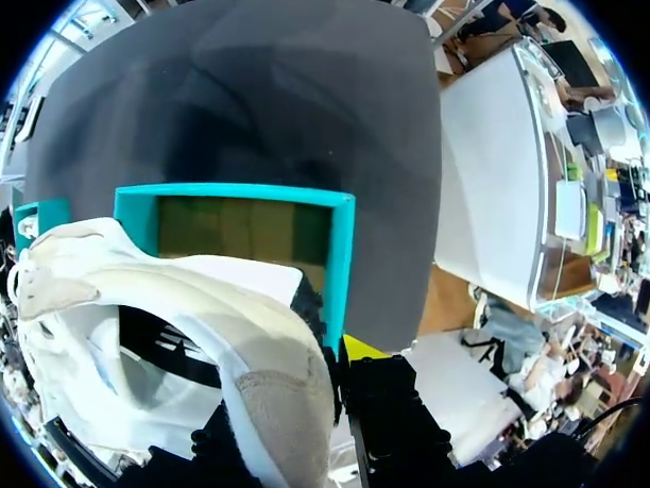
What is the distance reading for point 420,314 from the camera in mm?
481

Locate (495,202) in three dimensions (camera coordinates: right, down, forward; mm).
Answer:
(692, -173, 711)

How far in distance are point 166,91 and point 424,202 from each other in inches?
25.24

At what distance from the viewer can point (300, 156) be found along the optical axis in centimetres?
39.7

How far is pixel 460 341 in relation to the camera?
1.41 metres

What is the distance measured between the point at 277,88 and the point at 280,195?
255 mm

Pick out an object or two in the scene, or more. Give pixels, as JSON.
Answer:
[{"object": "shoe", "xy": [165, 340]}, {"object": "teal box", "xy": [340, 255]}]

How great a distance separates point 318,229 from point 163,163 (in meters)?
0.36

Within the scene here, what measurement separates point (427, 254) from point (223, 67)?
617mm

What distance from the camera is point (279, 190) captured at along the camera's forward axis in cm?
27.7

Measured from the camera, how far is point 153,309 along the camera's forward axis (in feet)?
0.22

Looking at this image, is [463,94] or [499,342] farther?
[499,342]

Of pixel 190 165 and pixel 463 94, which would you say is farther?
pixel 463 94

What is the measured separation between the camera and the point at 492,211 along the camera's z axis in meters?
0.73

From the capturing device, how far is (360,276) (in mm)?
446

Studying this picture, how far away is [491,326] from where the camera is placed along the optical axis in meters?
0.97

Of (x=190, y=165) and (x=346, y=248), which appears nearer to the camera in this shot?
(x=346, y=248)

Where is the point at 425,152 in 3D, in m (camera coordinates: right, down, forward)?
(0.218, -0.200, 0.426)
